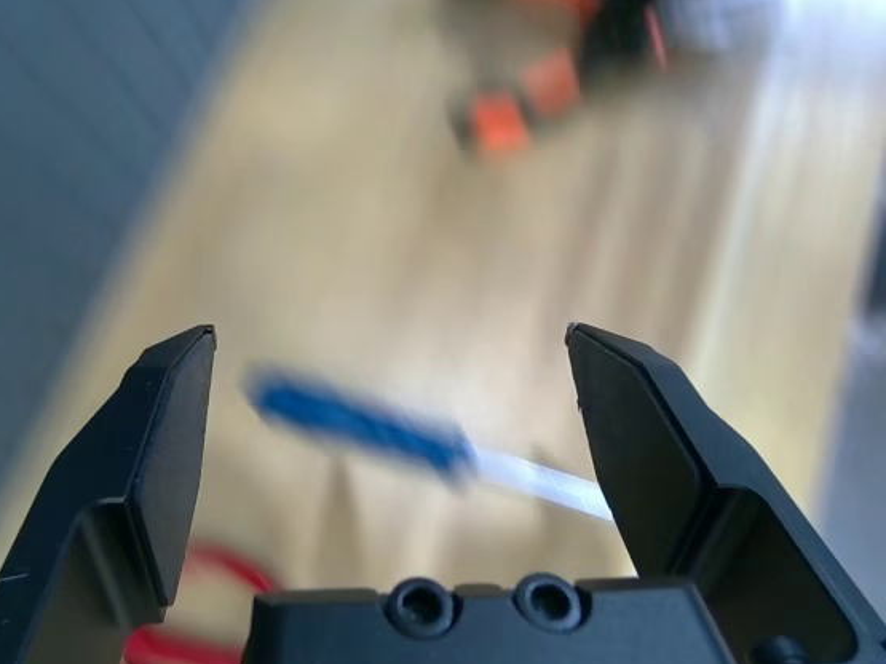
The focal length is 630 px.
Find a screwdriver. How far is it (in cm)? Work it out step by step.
Position in the image: (361, 418)
Endpoints: (425, 467), (440, 421)
Span in pixels = sqrt((440 - 425)^2 + (467 - 421)^2) = 48 px
True span: about 1.9 cm
Distance = focal length * true span / span in pixels = 630 * 1.9 / 48 = 24.9 cm
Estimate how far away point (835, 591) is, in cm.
6.8
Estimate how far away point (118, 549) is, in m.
0.08
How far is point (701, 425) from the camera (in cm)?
9.1
